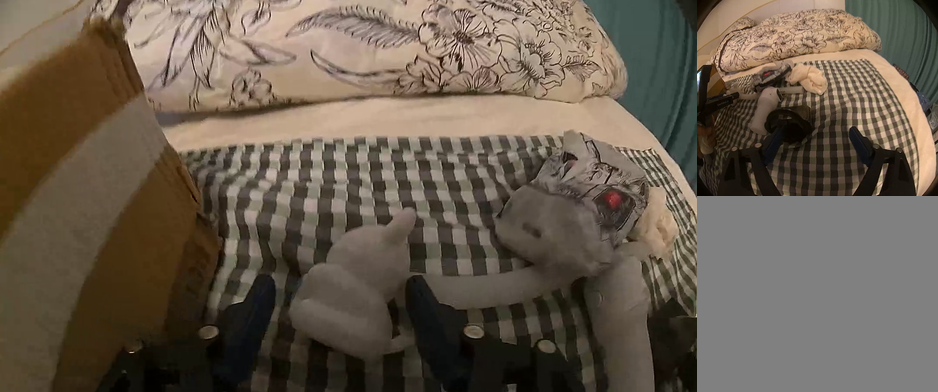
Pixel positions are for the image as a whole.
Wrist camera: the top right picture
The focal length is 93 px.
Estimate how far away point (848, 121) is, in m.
0.14
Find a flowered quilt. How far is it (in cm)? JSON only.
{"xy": [795, 37], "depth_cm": 31.8}
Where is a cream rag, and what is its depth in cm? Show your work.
Position in the image: (811, 79)
Opposite edges: (804, 88), (813, 66)
Size in pixels = sqrt((813 - 804)^2 + (88 - 66)^2) = 24 px
Actual size ≈ 5.1 cm
Distance = focal length * actual size / size in pixels = 93 * 5.1 / 24 = 19.8 cm
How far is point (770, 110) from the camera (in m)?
0.16
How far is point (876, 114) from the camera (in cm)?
14.3
